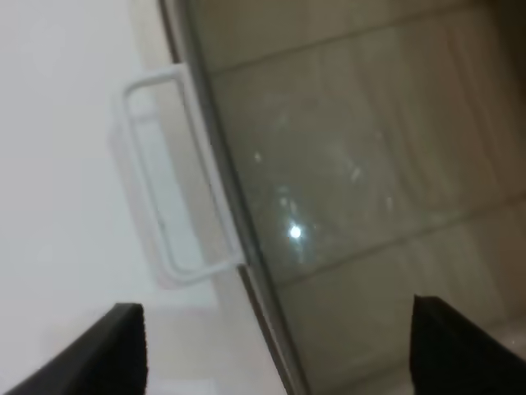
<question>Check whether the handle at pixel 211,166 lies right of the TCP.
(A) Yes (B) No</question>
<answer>B</answer>
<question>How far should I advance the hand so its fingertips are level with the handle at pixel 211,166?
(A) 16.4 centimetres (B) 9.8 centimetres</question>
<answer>A</answer>
